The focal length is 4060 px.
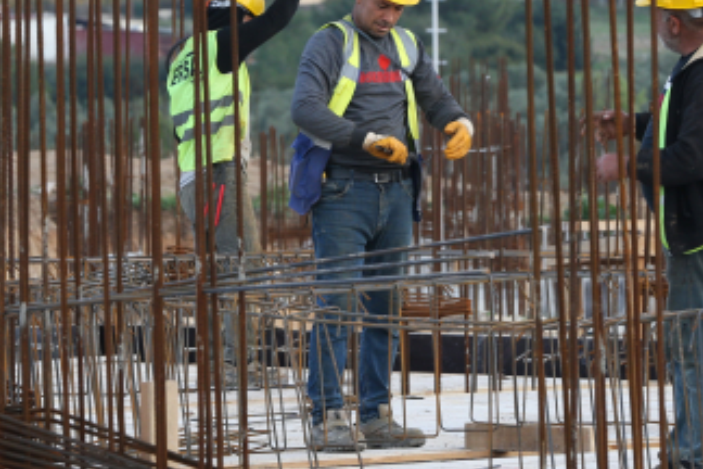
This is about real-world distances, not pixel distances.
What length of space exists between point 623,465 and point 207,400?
94.8 inches

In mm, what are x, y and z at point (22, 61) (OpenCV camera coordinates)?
(-825, -433, 10188)

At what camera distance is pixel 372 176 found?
15.4 m

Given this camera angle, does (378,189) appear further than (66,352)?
Yes

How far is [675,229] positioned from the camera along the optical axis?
1269 centimetres

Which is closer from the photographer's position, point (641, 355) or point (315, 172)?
point (641, 355)

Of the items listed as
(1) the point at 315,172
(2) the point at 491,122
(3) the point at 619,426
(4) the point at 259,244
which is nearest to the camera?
(3) the point at 619,426

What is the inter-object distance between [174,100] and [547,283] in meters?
6.56

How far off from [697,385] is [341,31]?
3.87 meters

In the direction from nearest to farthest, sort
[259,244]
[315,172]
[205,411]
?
[205,411]
[315,172]
[259,244]

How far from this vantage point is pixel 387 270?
16.0 metres

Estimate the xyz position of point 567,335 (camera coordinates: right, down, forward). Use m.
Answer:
(0.56, 0.26, 10.59)

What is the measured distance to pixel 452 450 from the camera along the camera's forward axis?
15.1 metres

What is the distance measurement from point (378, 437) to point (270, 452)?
23.1 inches

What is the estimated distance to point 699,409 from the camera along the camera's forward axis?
12.1 meters

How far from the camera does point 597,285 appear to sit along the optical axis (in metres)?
9.80

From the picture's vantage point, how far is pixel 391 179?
1552cm

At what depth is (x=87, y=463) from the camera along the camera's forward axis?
10247 mm

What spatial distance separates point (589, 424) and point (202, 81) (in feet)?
20.9

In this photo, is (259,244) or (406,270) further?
(259,244)

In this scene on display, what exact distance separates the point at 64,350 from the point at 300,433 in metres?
6.26

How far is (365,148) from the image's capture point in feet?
49.2

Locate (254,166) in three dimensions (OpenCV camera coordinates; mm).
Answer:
(-1298, -919, 54563)
